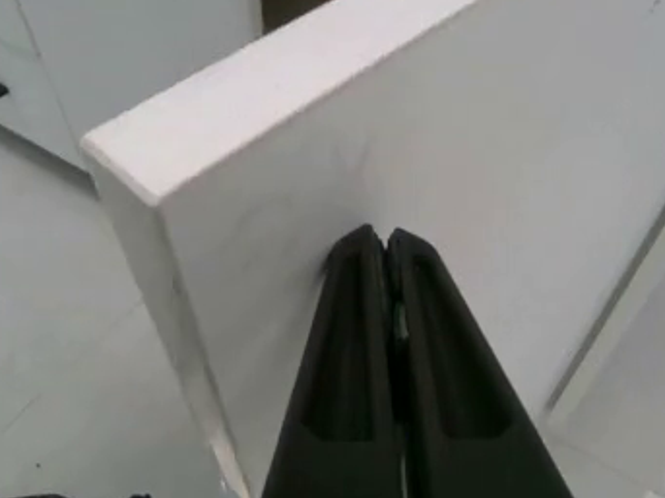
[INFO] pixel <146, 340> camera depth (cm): 94
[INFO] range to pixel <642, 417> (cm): 84
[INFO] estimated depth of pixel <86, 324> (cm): 96
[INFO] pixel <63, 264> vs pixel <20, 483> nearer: pixel <20, 483>
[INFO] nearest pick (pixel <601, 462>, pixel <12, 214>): pixel <601, 462>
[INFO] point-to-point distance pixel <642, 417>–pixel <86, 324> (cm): 81
